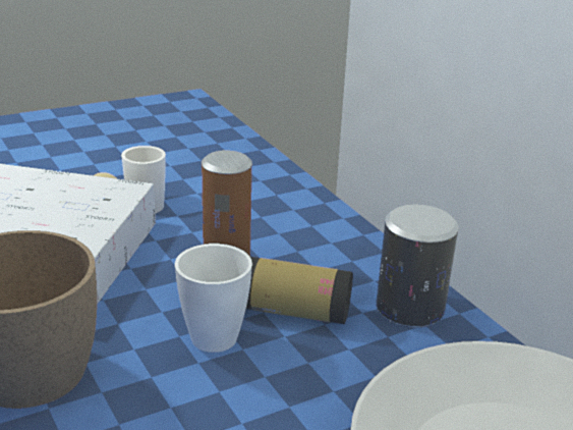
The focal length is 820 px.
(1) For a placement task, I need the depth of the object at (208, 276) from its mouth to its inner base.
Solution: Around 8 cm.
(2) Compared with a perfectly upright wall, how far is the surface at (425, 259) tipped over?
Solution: Around 0°.
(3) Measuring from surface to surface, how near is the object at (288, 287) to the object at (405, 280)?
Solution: Around 3 cm.
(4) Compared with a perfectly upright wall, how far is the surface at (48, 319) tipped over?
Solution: Around 1°.
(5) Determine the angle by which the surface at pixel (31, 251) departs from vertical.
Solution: Around 2°.
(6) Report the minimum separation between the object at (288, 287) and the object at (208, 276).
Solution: Around 1 cm.
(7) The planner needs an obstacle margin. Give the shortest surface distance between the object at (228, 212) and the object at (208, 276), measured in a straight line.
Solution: Around 7 cm.
